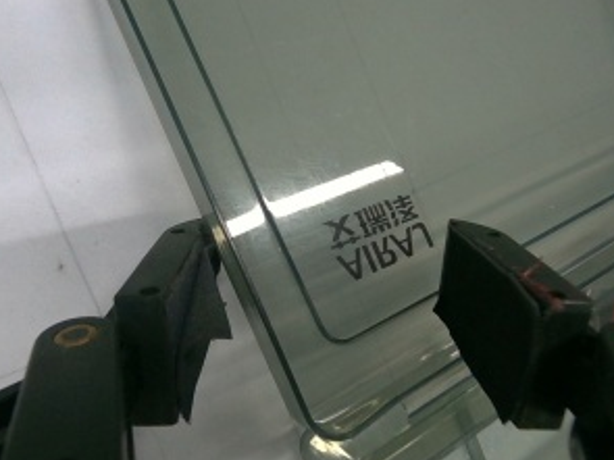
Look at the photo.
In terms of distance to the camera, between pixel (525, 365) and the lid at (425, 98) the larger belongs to the lid at (425, 98).
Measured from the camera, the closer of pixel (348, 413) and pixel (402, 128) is pixel (348, 413).
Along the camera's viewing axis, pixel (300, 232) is 119 mm out.
